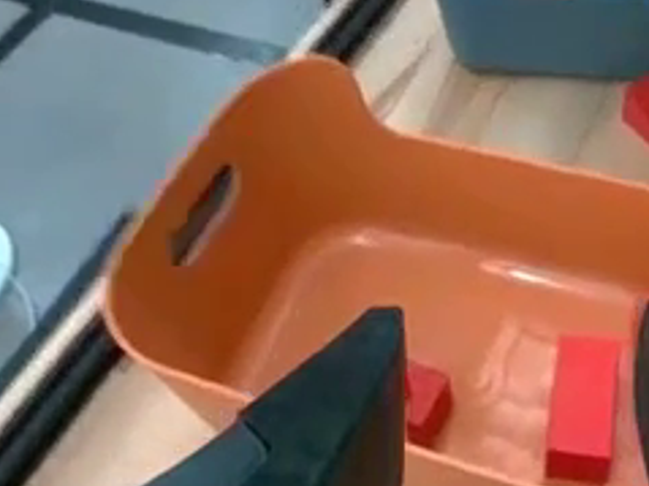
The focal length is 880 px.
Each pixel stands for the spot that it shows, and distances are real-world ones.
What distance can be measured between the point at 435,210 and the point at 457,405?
0.357 feet

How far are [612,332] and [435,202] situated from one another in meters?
0.12

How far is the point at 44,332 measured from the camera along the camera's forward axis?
0.51 meters

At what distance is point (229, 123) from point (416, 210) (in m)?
0.12

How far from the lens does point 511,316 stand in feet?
1.52

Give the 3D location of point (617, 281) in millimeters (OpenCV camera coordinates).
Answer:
(157, 20, 456)

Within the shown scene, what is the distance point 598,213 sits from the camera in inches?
17.07

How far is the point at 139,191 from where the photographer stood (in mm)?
1761

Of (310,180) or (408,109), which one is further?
(408,109)

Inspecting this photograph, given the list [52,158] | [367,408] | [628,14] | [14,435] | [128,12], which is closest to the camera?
[367,408]

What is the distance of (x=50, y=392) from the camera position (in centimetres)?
47.5

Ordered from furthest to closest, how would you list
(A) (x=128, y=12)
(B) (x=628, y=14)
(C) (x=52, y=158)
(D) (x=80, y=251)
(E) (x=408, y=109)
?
(A) (x=128, y=12) → (C) (x=52, y=158) → (D) (x=80, y=251) → (E) (x=408, y=109) → (B) (x=628, y=14)

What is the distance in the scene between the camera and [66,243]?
1710 millimetres

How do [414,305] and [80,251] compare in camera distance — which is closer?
[414,305]

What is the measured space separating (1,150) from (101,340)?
153.4cm

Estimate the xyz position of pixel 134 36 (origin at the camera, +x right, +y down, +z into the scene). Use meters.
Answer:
(-0.432, -0.479, 2.079)

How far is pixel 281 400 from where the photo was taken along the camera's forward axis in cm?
8.1

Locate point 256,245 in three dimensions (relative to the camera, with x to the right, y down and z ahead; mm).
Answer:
(-34, 1, 474)

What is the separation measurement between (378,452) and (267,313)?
1.317 feet

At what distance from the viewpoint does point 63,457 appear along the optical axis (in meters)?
0.46

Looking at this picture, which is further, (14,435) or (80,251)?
(80,251)

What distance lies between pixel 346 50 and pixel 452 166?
0.638 ft

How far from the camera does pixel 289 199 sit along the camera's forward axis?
485mm
